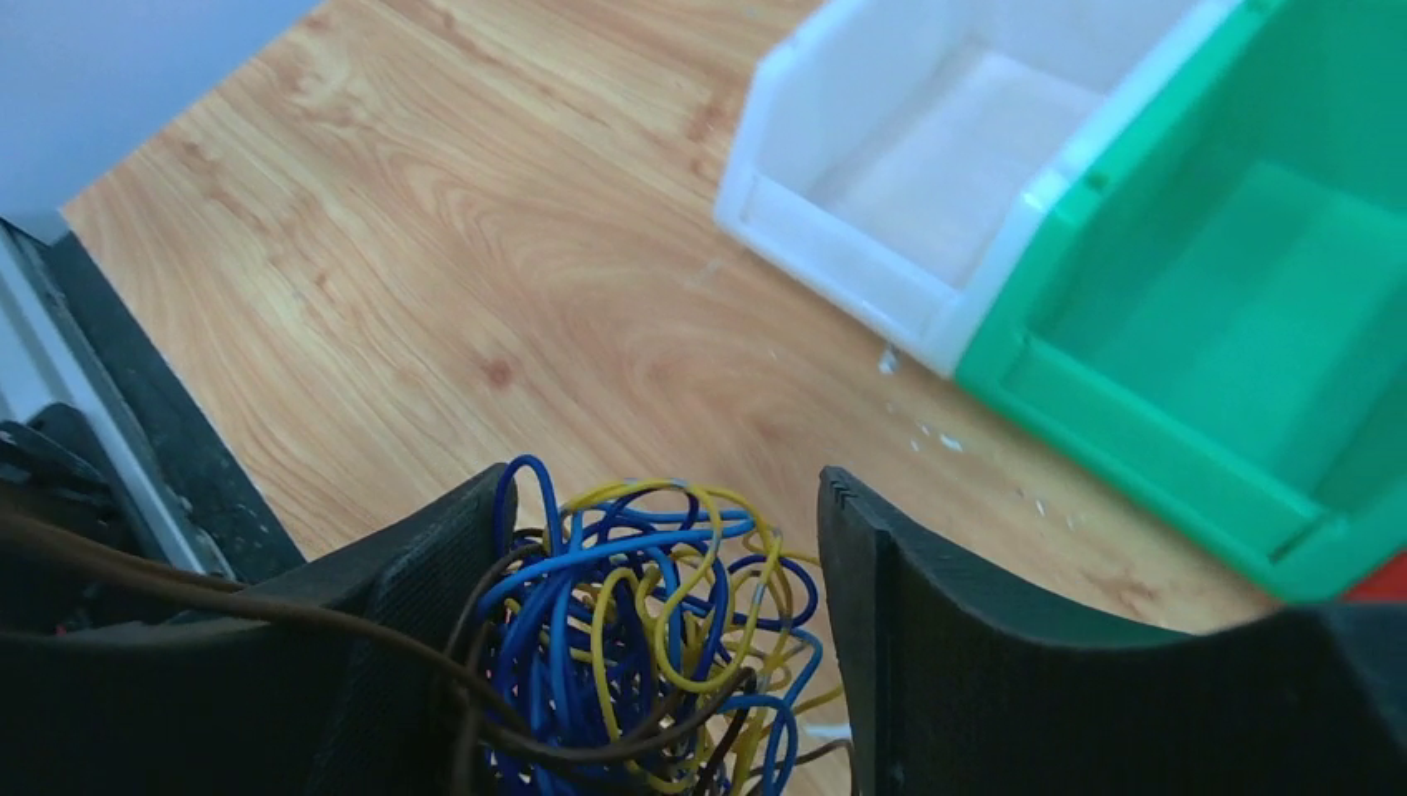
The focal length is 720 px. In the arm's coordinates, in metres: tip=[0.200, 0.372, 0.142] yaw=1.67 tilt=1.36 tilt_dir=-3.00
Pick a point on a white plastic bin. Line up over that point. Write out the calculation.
White plastic bin: at (934, 111)
Where the gripper would land: (752, 609)
Gap right in the picture ≈ 0.098 m
Gap up in the picture ≈ 0.225 m
Picture right, in the arm's axes = (cos(yaw), sin(yaw)) = (cos(1.67), sin(1.67)) = (-0.099, 0.995)
Picture up, in the arm's axes = (-sin(yaw), cos(yaw)) = (-0.995, -0.099)
Move = gap right × picture right + gap up × picture up = 0.098 × (-0.099, 0.995) + 0.225 × (-0.995, -0.099) = (-0.234, 0.075) m
New position = tip + move = (0.200, 0.372) + (-0.234, 0.075) = (-0.034, 0.447) m
Distance to move = √((-0.234)² + 0.075²) = 0.246 m
Lined up before the move (within 0.02 m)? 0.246 ≥ 0.02, so no
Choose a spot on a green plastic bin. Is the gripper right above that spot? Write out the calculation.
Green plastic bin: at (1188, 347)
Where the gripper would land: (752, 609)
Gap right in the picture ≈ 0.170 m
Gap up in the picture ≈ 0.088 m
Picture right, in the arm's axes = (cos(yaw), sin(yaw)) = (cos(1.67), sin(1.67)) = (-0.099, 0.995)
Picture up, in the arm's axes = (-sin(yaw), cos(yaw)) = (-0.995, -0.099)
Move = gap right × picture right + gap up × picture up = 0.170 × (-0.099, 0.995) + 0.088 × (-0.995, -0.099) = (-0.104, 0.160) m
New position = tip + move = (0.200, 0.372) + (-0.104, 0.160) = (0.096, 0.532) m
Distance to move = √((-0.104)² + 0.160²) = 0.191 m
Lined up (within 0.02 m)? 0.191 ≥ 0.02, so no
